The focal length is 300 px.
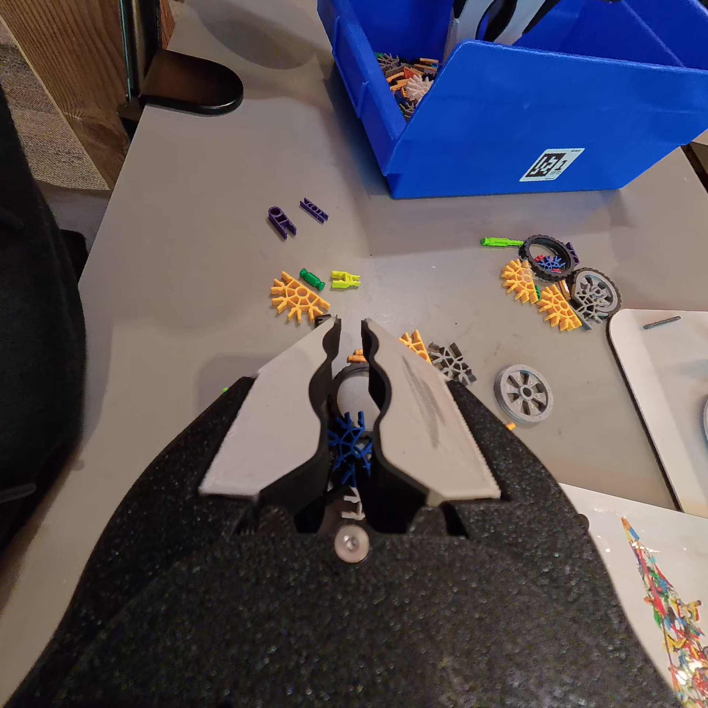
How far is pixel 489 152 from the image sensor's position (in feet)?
0.703

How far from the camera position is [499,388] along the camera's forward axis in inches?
7.54

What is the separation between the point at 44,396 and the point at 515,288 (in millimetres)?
290

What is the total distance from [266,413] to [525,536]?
65mm

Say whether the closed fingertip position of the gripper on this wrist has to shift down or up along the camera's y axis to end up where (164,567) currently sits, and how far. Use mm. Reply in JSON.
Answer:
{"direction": "down", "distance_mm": 52}

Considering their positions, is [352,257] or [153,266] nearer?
[153,266]

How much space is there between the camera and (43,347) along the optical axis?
0.132 metres

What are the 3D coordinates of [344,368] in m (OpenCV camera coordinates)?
(-0.005, 0.009, 0.175)

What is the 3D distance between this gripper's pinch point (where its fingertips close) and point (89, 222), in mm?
277

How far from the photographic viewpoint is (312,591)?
46 mm

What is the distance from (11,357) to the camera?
0.119m

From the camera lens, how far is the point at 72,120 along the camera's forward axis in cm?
51.9

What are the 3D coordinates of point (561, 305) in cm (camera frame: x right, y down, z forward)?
(16.3, -3.8, 23.2)

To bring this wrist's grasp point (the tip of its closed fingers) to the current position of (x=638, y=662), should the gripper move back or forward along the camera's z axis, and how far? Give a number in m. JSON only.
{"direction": "back", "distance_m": 0.110}

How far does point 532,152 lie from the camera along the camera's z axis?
0.735 ft

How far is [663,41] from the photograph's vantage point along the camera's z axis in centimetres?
26.7

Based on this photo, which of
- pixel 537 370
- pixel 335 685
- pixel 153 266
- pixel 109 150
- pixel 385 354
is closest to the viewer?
pixel 335 685

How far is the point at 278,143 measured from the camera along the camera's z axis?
238 mm

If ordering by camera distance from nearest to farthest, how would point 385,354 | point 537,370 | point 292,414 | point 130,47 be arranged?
point 292,414, point 385,354, point 537,370, point 130,47

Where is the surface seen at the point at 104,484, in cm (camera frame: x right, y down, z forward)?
(-11.5, 6.0, 13.7)

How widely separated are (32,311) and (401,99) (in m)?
0.326

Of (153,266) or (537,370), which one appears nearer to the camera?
(153,266)

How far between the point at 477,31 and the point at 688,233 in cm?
28.9

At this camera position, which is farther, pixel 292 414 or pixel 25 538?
pixel 25 538

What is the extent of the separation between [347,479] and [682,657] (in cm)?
20.0

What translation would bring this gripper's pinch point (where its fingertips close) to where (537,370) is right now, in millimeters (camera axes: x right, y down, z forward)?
(129, 27, 57)

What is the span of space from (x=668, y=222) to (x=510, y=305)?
244 mm
